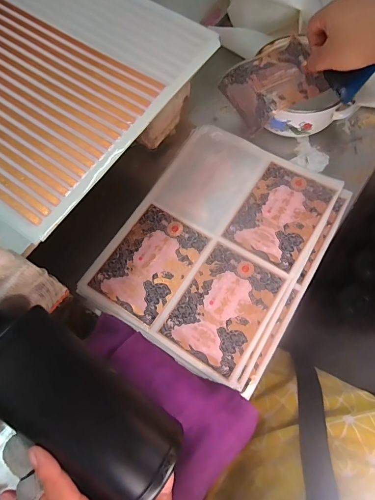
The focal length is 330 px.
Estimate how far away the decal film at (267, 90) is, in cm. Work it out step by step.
Edge pixels: (223, 95), (307, 45)
Actual size ≈ 13.1 cm
Apparent size = √((307 - 223)² + (95 - 45)²) = 98 px
Depth = focal length × actual size / apparent size = 330 × 13.1 / 98 = 44.1 cm
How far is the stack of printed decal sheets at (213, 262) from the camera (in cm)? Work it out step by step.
Edge pixels: (261, 149), (161, 349)
Actual size ≈ 28.8 cm
Apparent size = √((261 - 161)² + (349 - 149)²) = 224 px
Depth = focal length × actual size / apparent size = 330 × 28.8 / 224 = 42.4 cm
